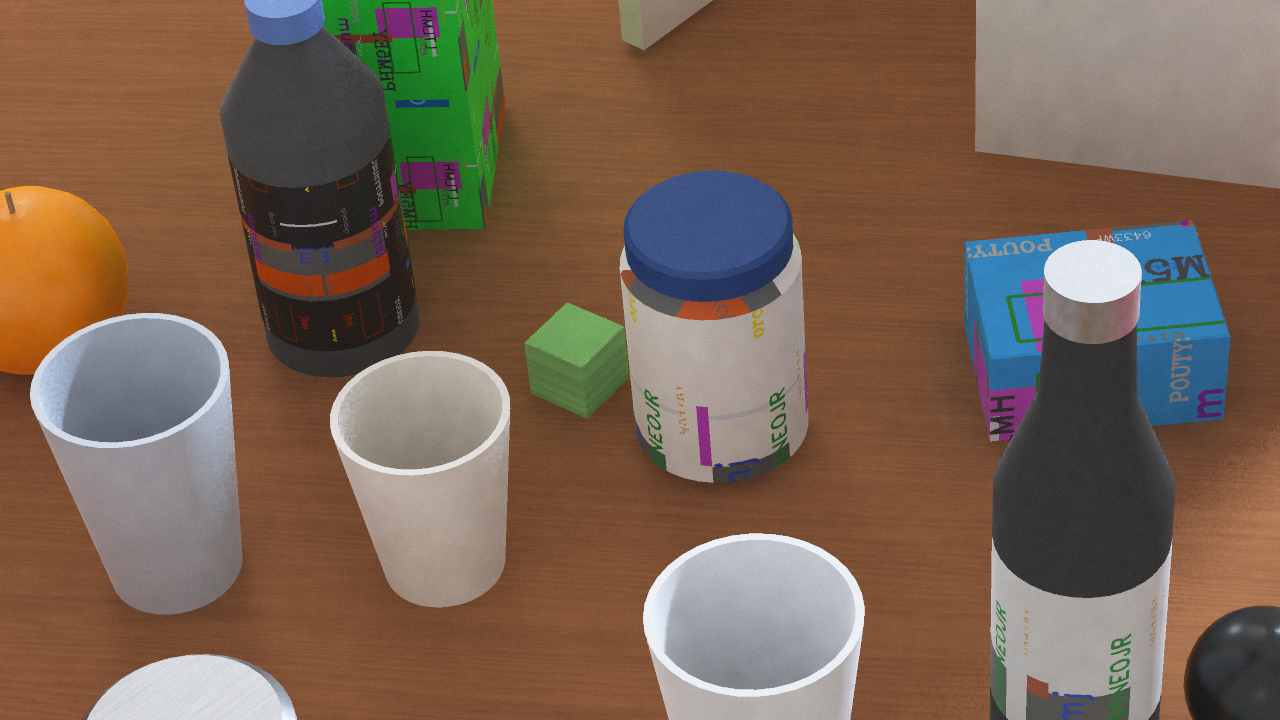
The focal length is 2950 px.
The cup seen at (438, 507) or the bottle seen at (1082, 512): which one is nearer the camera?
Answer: The bottle.
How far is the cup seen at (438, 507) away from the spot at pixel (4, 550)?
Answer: About 7.9 in.
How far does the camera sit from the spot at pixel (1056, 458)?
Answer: About 37.3 in.
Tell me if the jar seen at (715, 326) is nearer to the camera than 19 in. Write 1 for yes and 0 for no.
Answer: 0
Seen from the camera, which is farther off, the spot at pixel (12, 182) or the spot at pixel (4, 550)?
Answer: The spot at pixel (12, 182).
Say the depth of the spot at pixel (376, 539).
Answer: About 44.6 in.
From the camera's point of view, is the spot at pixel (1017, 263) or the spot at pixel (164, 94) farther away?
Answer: The spot at pixel (164, 94).
